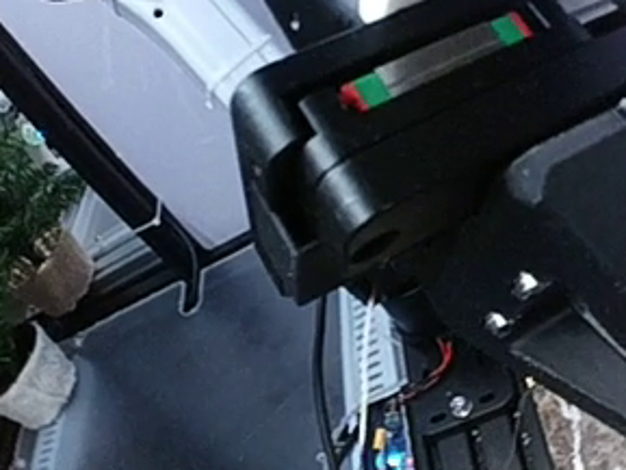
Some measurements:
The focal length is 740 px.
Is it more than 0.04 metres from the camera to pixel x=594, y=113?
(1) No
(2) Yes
2

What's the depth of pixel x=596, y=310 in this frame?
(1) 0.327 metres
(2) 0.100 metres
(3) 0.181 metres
2

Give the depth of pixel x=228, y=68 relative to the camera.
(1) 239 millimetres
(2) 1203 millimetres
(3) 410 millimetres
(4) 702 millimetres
3

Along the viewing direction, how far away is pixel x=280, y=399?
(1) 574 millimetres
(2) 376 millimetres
1

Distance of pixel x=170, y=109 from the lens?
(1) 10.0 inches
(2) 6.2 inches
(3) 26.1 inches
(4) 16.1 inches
3

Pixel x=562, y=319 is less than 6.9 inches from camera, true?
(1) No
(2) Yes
2

